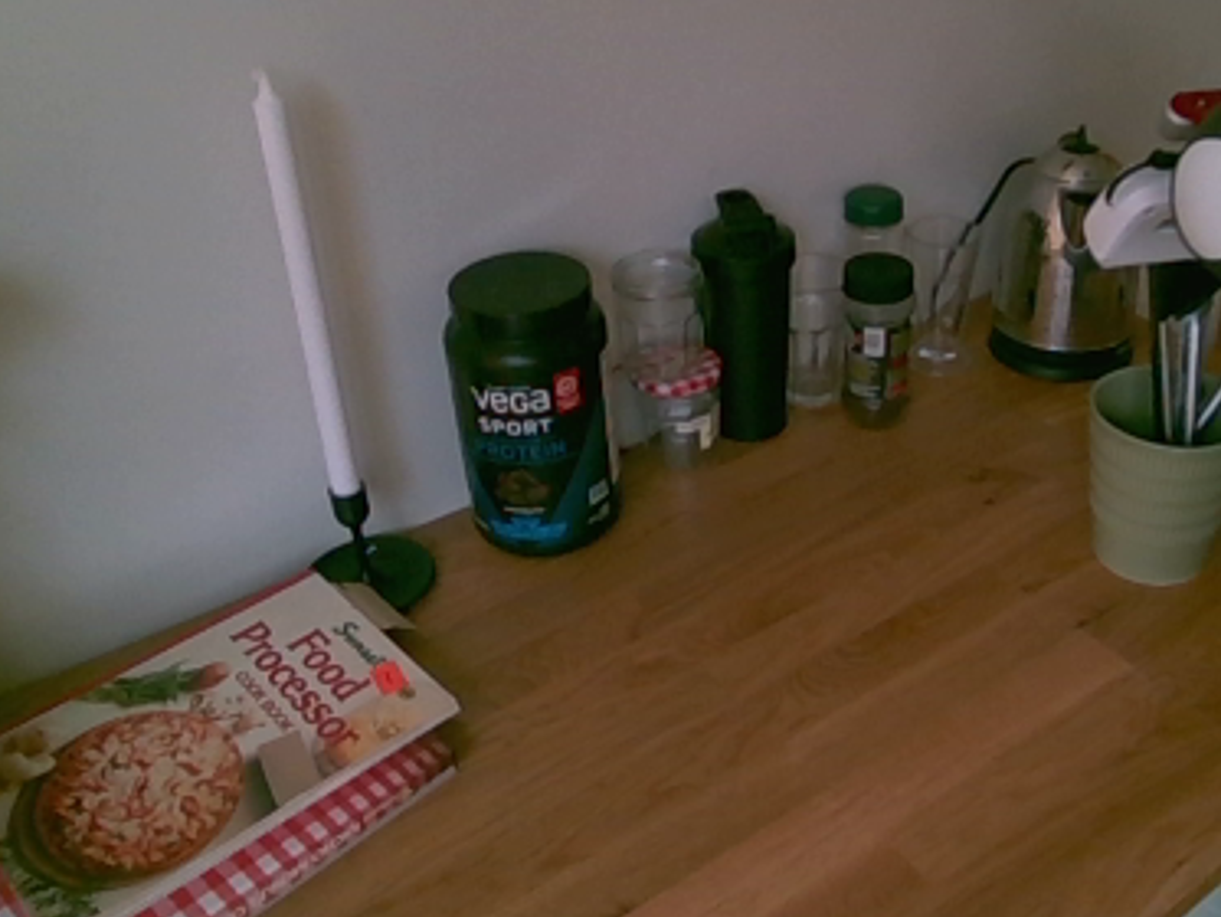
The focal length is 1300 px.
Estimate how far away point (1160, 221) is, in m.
0.830
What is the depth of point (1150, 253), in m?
0.857
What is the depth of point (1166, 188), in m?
0.806
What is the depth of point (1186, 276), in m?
0.907
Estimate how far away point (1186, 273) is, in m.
0.903
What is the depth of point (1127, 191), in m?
0.814
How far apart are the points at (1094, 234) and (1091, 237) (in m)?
0.005
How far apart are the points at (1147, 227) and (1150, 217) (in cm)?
1.1
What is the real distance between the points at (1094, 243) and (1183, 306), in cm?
14.2
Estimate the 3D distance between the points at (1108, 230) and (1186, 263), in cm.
9.1
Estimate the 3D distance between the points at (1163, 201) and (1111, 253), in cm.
5.5
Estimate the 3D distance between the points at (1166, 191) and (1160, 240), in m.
0.049
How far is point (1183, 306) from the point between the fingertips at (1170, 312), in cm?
1.7
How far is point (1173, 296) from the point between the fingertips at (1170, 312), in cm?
4.5
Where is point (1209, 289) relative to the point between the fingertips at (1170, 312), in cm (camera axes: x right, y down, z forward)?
1.5, -1.4, -4.2
